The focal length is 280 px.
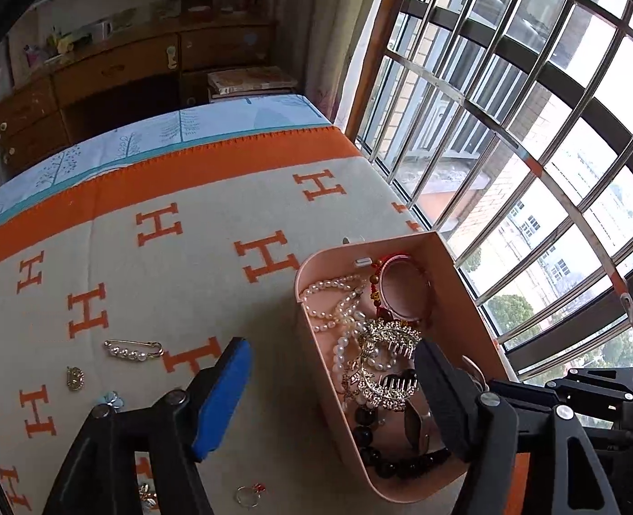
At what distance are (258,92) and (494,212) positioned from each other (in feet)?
2.27

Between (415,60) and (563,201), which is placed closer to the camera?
(563,201)

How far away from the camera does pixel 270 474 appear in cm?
14.2

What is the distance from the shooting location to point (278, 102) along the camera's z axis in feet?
1.36

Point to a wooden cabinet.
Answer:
(118, 71)

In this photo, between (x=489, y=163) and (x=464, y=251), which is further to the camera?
(x=464, y=251)

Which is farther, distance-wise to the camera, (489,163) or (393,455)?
(489,163)

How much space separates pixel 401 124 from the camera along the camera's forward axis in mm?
802

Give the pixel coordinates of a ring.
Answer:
[247,496]

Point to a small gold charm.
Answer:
[75, 377]

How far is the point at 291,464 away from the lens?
0.15 meters

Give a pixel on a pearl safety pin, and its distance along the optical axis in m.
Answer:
(134, 350), 0.169 m

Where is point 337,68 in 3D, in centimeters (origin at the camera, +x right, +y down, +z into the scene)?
(4.4, -44.7, 55.2)

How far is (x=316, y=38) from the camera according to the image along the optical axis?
54.7 cm

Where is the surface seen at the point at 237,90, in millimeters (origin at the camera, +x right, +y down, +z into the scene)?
(-223, -462, 652)

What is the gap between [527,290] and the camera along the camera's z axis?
19.05 inches

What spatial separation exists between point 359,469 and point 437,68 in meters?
0.79

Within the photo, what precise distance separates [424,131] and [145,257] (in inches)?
29.60

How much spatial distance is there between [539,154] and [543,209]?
110 millimetres

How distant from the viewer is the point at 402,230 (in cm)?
28.2

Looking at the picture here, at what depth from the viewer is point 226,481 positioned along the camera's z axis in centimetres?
13.3

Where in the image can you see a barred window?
(536, 144)
